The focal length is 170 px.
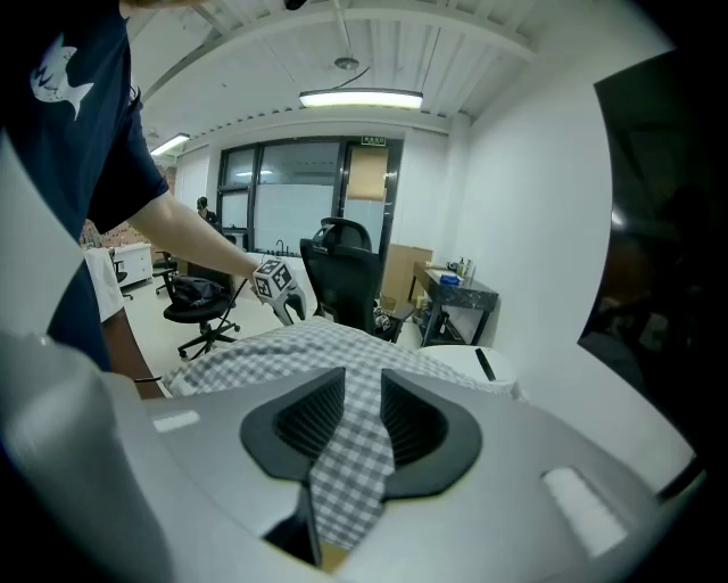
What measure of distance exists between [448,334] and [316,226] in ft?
8.09

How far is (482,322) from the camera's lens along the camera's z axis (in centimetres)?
121.6

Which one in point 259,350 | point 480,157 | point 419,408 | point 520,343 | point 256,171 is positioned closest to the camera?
point 419,408

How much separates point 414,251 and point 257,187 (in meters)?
2.97

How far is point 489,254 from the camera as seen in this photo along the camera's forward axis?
129.0 centimetres

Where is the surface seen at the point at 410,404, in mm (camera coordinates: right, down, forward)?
(21, 56, 69)

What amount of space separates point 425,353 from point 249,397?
3.724 ft

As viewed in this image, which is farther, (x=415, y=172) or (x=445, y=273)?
(x=415, y=172)

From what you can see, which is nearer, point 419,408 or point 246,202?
point 419,408

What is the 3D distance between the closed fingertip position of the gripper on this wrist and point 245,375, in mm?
228

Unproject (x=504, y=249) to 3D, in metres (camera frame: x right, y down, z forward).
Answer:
(1.062, -0.269, 1.094)

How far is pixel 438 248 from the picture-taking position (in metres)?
2.12

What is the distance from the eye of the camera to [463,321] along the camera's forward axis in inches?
60.99

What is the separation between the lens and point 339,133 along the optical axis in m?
2.15

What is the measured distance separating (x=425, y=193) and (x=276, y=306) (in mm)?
2400

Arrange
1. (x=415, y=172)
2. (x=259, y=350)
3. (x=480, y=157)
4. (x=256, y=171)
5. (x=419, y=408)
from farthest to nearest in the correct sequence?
(x=256, y=171) > (x=415, y=172) > (x=480, y=157) > (x=259, y=350) > (x=419, y=408)

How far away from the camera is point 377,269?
2.166ft

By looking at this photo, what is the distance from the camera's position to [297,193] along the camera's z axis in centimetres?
257.4

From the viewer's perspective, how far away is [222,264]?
33.2cm

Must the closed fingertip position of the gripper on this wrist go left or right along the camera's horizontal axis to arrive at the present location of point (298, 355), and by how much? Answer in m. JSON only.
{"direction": "left", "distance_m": 0.106}

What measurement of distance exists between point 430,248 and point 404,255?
39.1 centimetres

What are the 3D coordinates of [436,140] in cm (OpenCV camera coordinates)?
(98.1, -201.5, 187.7)

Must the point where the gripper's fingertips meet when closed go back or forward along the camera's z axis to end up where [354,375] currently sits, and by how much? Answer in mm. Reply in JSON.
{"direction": "forward", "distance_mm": 131}

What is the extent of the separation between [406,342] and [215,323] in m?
2.08

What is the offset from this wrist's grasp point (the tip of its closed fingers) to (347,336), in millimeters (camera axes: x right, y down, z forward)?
(-30, 52, 234)

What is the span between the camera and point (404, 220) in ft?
7.50

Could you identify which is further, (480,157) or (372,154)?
(372,154)
